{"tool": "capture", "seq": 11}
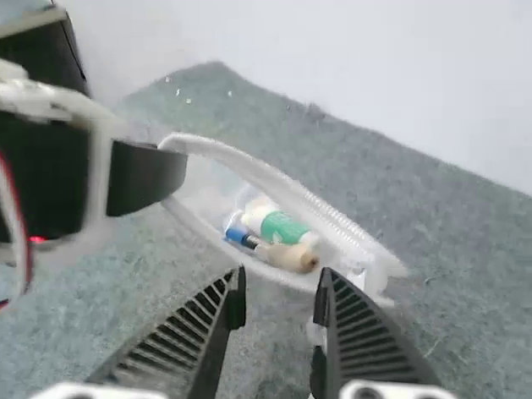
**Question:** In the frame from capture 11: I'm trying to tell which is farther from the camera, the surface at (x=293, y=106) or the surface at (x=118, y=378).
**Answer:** the surface at (x=293, y=106)

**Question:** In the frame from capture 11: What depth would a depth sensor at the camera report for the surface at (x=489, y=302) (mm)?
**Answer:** 304 mm

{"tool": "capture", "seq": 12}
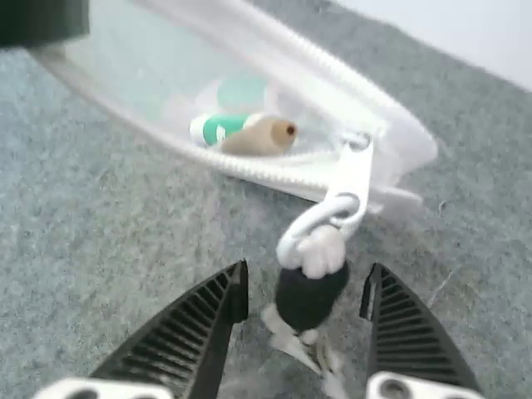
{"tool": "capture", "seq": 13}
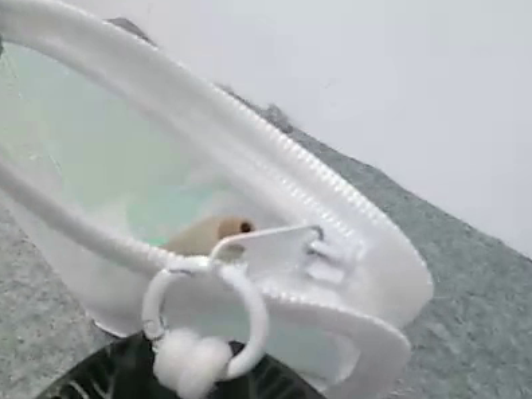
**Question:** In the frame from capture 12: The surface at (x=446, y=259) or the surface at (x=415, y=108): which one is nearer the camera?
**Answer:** the surface at (x=446, y=259)

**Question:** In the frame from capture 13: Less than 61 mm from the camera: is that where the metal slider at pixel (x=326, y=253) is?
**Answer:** no

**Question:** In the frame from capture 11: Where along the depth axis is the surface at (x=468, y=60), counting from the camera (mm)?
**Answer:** 401 mm

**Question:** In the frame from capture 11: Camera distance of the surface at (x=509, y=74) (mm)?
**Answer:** 379 mm

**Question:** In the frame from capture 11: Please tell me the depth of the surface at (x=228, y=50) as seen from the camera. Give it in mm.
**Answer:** 673 mm

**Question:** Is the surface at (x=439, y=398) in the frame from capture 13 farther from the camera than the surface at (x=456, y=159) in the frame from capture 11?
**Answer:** no

